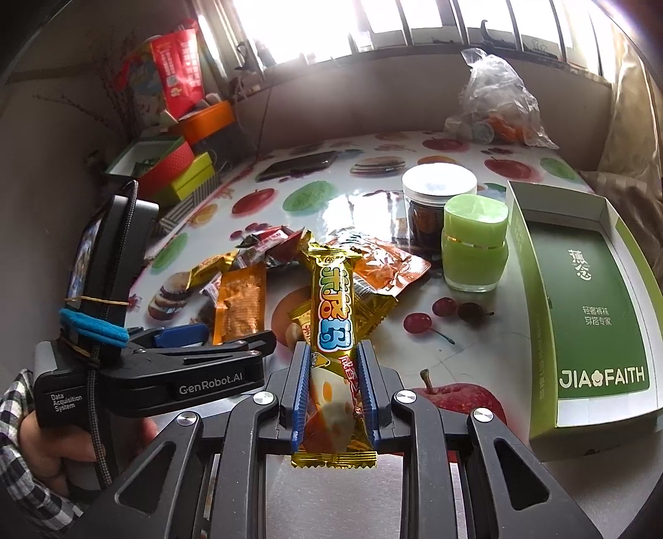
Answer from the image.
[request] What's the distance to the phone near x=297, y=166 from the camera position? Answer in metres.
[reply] 0.469 m
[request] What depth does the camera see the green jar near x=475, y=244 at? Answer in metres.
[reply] 0.148 m
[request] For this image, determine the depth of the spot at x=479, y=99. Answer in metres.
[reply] 0.325 m
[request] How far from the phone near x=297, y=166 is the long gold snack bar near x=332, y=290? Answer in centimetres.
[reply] 41.3 cm
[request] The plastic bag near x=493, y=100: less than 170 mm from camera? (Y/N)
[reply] N
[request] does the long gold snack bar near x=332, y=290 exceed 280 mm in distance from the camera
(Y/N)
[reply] N
